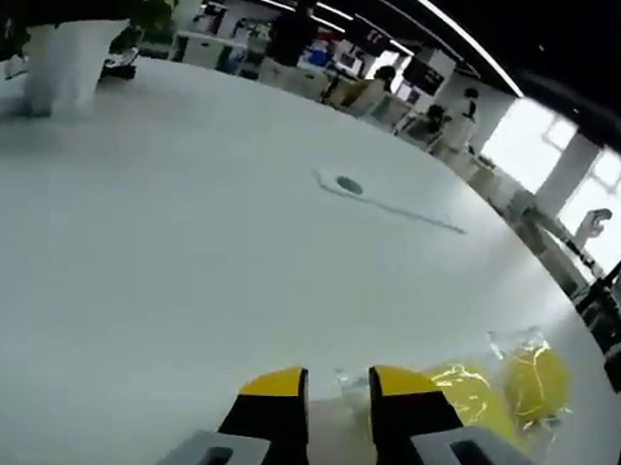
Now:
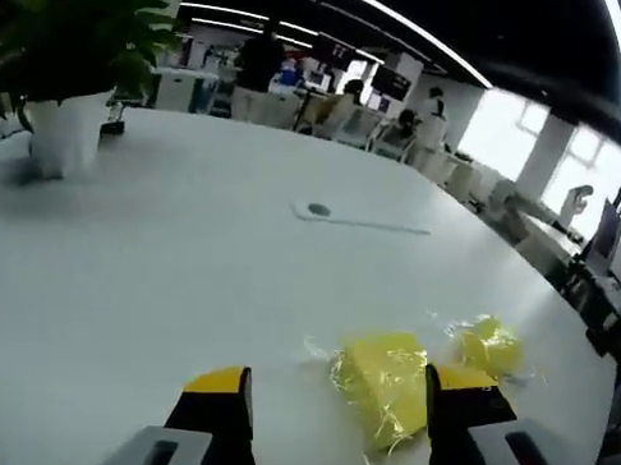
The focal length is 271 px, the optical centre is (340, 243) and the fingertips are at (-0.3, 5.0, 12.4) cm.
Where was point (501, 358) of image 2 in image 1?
[553, 393]
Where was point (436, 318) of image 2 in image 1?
[465, 327]
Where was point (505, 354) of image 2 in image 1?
[556, 389]
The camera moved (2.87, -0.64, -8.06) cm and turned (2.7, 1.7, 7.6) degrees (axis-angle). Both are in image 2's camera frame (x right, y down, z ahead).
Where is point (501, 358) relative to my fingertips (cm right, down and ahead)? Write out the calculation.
Match in image 1: (553, 393)
Lens distortion: too large to triangulate
Depth ~ 24.4 cm
Right of the camera ~ 18.0 cm
Down from the camera ~ 12.9 cm
From the fingertips = (right, down, depth) - fingertips = (18.0, 12.9, 24.4) - (-0.3, 5.0, 12.4) = (18.3, 7.9, 12.0) cm
Is that point where the fingertips would close? no
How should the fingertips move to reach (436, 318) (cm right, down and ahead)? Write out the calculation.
Match in image 1: (465, 327)
Lens distortion: too large to triangulate
Depth ~ 32.7 cm
Right of the camera ~ 12.4 cm
Down from the camera ~ 9.7 cm
From the fingertips = (right, down, depth) - fingertips = (12.4, 9.7, 32.7) - (-0.3, 5.0, 12.4) = (12.7, 4.7, 20.3) cm
Is that point where the fingertips would close? no
